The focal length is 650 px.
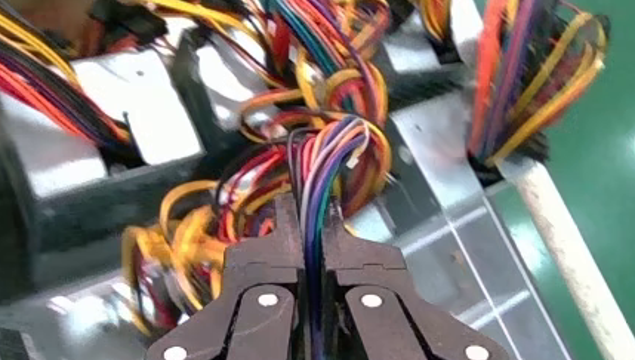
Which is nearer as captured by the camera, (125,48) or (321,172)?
(321,172)

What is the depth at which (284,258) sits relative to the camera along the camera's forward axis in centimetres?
13.3

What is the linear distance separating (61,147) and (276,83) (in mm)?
114

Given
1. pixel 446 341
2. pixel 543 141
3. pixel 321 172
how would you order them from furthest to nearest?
pixel 543 141 > pixel 321 172 > pixel 446 341

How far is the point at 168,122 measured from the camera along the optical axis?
31.8 cm

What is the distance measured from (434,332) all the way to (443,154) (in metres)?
0.289

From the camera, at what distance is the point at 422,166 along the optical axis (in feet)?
1.244

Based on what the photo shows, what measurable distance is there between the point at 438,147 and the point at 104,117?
0.642ft

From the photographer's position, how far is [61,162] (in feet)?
0.942

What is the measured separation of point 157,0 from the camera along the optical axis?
29.9 centimetres

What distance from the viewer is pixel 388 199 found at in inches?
15.31

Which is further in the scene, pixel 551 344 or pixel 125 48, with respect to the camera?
pixel 551 344

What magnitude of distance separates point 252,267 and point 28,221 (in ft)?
0.750

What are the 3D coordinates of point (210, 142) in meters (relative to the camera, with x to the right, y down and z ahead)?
(-0.056, -0.019, 0.331)

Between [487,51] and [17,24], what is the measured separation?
0.237 m

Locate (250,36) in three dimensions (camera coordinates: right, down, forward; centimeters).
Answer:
(-3.3, -7.0, 32.0)

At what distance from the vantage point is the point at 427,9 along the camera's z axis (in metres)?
0.390

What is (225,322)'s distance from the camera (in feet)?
0.359

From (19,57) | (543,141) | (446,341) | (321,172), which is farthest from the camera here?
(543,141)

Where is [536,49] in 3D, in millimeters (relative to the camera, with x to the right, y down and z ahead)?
(117, -70, 361)

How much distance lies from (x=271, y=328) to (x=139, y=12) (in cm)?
25.8

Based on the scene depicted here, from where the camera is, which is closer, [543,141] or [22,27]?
[22,27]

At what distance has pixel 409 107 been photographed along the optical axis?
0.390 m
